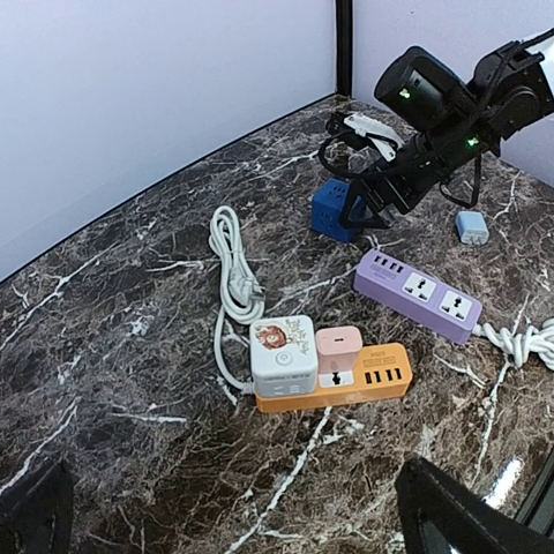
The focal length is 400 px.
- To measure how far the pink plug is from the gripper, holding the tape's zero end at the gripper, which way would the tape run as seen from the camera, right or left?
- Right
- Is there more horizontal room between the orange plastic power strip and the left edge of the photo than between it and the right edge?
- Yes
